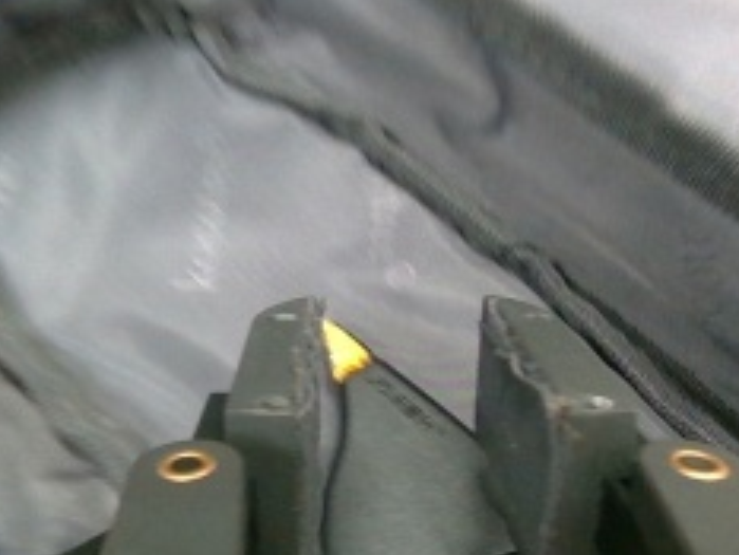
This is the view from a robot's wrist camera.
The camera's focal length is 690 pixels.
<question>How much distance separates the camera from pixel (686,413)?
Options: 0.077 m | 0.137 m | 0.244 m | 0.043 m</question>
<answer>0.137 m</answer>
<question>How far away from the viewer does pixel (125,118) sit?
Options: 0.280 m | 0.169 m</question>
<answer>0.169 m</answer>
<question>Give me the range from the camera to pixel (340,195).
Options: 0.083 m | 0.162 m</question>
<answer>0.162 m</answer>
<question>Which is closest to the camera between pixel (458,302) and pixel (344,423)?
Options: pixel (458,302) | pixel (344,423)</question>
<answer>pixel (344,423)</answer>
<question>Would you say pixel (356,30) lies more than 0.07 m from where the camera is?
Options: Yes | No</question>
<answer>Yes</answer>
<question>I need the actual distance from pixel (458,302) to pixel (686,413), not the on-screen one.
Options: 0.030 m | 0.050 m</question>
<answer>0.050 m</answer>
